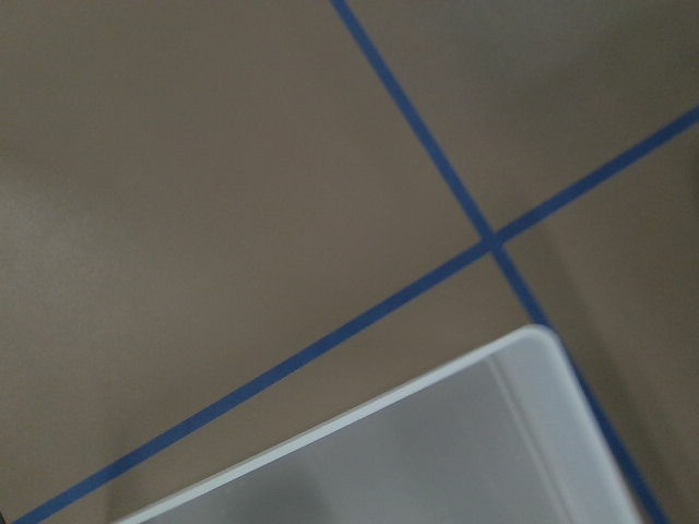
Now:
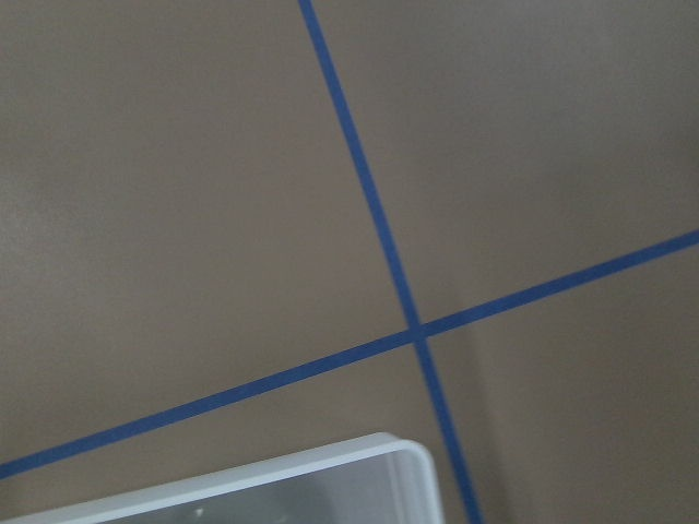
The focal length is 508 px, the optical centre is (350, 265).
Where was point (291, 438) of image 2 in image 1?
[392, 371]
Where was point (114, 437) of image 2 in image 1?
[220, 409]
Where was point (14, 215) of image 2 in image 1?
[68, 221]
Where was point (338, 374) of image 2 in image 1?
[423, 300]
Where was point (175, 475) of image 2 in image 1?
[288, 432]
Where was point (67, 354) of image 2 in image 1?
[154, 341]
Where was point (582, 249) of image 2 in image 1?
[638, 121]
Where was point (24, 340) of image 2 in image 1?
[109, 337]
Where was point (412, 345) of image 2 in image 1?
[490, 255]
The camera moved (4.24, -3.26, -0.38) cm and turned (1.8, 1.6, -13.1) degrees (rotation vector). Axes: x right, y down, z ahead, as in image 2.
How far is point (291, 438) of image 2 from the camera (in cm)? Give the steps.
Match in image 1: (392, 371)
Lens distortion: small
Without the rotation = (392, 371) rotated by (-1.8, -1.6, 13.1) degrees = (351, 393)
Disparity in x = 351 - 291 = 60 px
Pixels from centre = 351 - 350 = 1 px
Depth = (focal length × move right - pixels from centre × move ahead) / disparity = (508 × 4.24 - 1 × (-0.38)) / 60 = (2153.92 - (-0.38)) / 60 = 2154.3 / 60 = 35.9 cm
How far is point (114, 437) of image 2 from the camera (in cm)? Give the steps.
Match in image 1: (220, 409)
Lens distortion: small
Without the rotation = (220, 409) rotated by (-1.8, -1.6, 13.1) degrees = (172, 392)
Disparity in x = 172 - 114 = 58 px
Pixels from centre = 172 - 350 = -178 px
Depth = (focal length × move right - pixels from centre × move ahead) / disparity = (508 × 4.24 - (-178) × (-0.38)) / 58 = (2153.92 - 67.64) / 58 = 2086.28 / 58 = 36.0 cm
